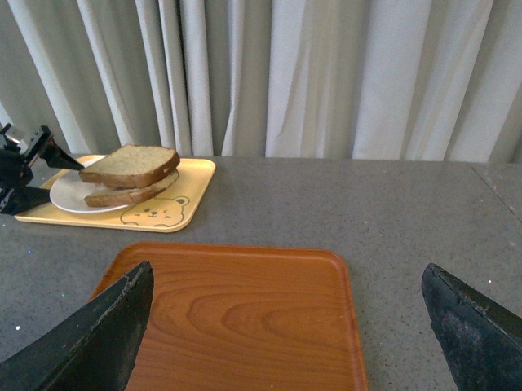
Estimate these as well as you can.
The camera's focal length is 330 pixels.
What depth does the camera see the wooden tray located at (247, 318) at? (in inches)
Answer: 14.4 in
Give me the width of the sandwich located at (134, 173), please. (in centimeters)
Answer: 14.8 cm
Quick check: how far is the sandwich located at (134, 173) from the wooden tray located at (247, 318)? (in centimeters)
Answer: 28.9 cm
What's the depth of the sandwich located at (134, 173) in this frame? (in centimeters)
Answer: 50.6 cm
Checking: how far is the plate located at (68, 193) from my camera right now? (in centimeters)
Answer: 56.4 cm
